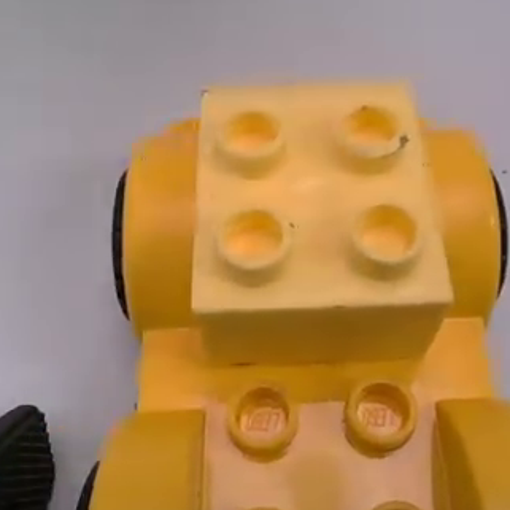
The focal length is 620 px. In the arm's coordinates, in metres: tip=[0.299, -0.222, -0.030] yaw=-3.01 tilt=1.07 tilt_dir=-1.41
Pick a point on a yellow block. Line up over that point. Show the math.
Yellow block: pixel (320, 247)
Where the gripper would land: (288, 437)
Offset right in the picture: about 0.006 m
Offset up in the picture: about 0.015 m
Picture right, in the arm's axes = (cos(yaw), sin(yaw)) = (cos(-3.01), sin(-3.01)) = (-0.991, -0.131)
Picture up, in the arm's axes = (-sin(yaw), cos(yaw)) = (0.131, -0.991)
Move = offset right * picture right + offset up * picture up = 0.006 * (-0.991, -0.131) + 0.015 * (0.131, -0.991) = (-0.004, -0.016) m
Target = tip + move = (0.299, -0.222) + (-0.004, -0.016) = (0.295, -0.238) m
Length of the move = sqrt((-0.004)^2 + (-0.016)^2) = 0.016 m
Lined up already (within 0.02 m)? 0.016 < 0.02, so yes
